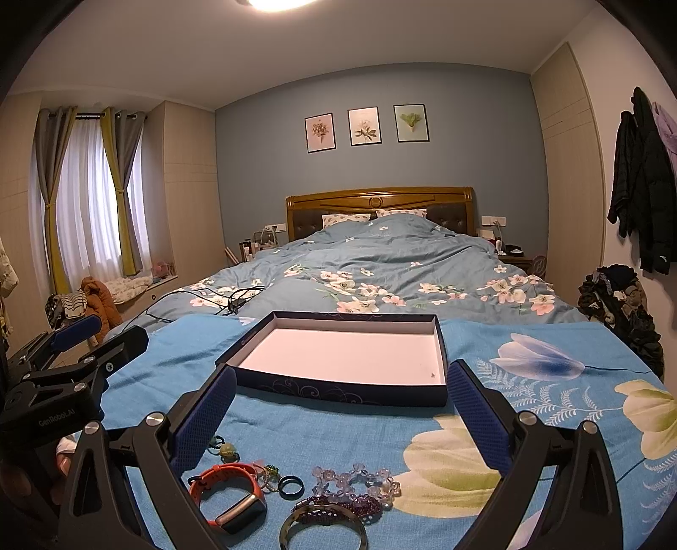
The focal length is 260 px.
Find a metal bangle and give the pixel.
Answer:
(323, 527)

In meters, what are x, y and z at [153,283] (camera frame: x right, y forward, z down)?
(-1.793, 2.036, -0.094)

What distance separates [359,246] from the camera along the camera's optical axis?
4.761ft

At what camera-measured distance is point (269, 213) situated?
105.19 inches

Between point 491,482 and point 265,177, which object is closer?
point 491,482

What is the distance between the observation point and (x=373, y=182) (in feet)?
7.502

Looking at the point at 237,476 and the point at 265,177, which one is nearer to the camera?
the point at 237,476

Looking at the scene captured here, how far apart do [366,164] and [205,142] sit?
6.209ft

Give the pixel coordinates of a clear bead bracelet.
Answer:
[353, 477]

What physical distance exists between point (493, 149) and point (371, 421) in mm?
2587

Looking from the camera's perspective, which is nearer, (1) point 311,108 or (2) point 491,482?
(2) point 491,482

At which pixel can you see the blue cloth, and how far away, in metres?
(339, 427), 0.245 metres

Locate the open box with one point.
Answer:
[440,364]

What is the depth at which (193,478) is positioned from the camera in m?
0.158

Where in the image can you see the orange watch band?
(229, 493)

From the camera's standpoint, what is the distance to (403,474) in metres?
0.181

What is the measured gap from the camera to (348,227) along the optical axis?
2093 millimetres

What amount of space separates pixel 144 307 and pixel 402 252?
7.151ft

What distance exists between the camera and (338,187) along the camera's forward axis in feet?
7.840

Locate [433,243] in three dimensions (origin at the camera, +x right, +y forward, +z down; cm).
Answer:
(54.5, 143.7, -29.0)

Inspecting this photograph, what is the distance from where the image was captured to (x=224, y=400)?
0.094m

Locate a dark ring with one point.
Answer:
(291,485)

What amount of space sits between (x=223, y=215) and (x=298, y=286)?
257.0 centimetres
